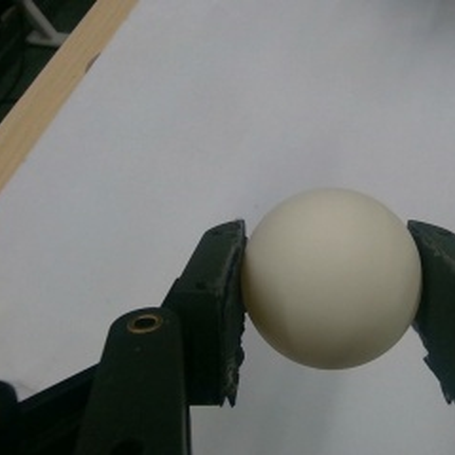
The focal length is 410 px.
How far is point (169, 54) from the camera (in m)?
0.422
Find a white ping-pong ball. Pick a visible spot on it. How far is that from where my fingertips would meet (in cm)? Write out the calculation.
Where the fingertips would meet: pixel (325, 255), depth ~ 11.4 cm
White ping-pong ball: pixel (330, 264), depth ~ 8.3 cm
Ahead = object depth - fingertip depth = 8.3 - 11.4 = -3.1 cm
Right of the fingertips ~ -0.1 cm
Down from the fingertips ~ 0.0 cm
Distance = sqrt(ahead**2 + right**2 + down**2) = sqrt((-3.1)**2 + (-0.1)**2 + 0.0**2) = 3.1 cm
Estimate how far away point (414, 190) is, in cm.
29.3
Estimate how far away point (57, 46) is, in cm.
169.6
